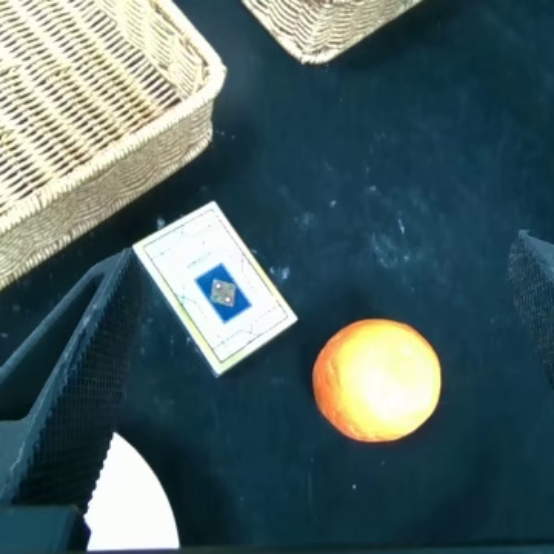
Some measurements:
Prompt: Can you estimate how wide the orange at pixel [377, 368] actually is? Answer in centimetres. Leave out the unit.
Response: 7.0

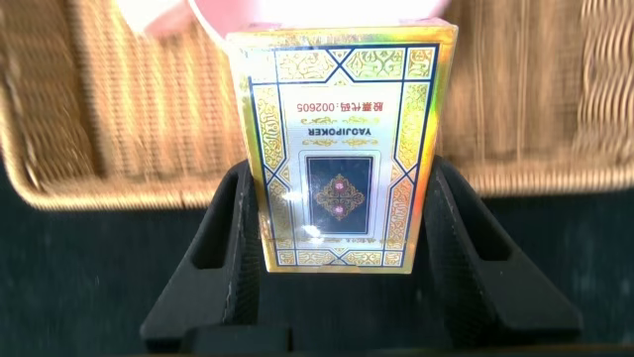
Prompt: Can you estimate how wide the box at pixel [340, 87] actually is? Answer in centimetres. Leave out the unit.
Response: 5.8

